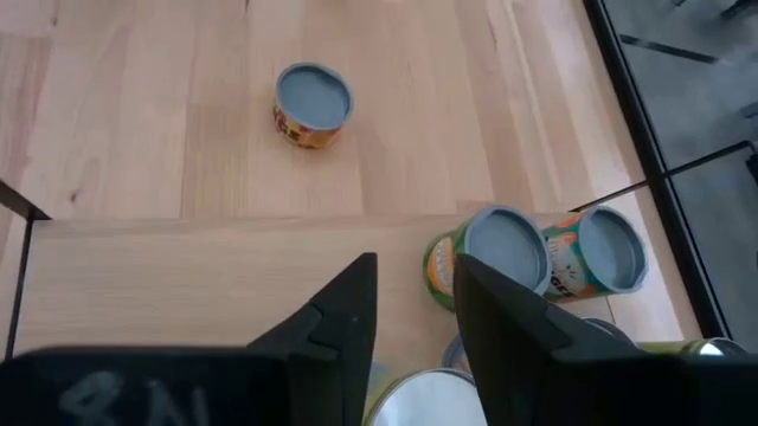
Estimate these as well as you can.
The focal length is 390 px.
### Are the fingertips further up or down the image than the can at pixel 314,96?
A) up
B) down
B

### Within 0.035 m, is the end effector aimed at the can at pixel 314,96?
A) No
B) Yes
A

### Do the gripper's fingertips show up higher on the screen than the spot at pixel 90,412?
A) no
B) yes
B

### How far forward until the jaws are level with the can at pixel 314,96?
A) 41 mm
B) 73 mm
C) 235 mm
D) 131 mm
C

